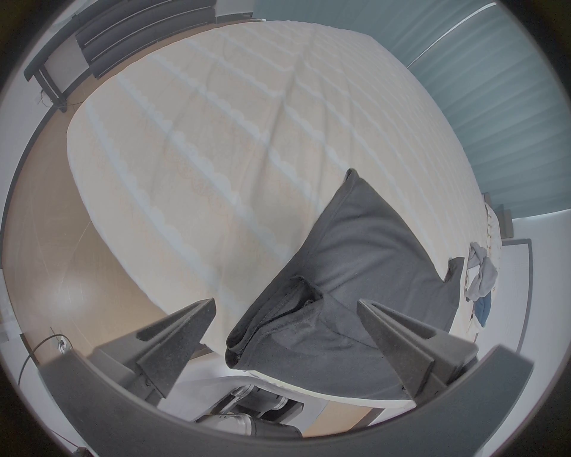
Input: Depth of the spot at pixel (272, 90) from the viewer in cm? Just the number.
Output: 19
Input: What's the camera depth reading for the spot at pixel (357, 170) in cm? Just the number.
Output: 22
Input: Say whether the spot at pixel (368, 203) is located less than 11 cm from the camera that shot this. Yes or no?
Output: no
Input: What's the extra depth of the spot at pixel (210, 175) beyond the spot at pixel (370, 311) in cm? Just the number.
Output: 8
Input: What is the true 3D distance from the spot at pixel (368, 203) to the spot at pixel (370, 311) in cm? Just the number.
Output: 17
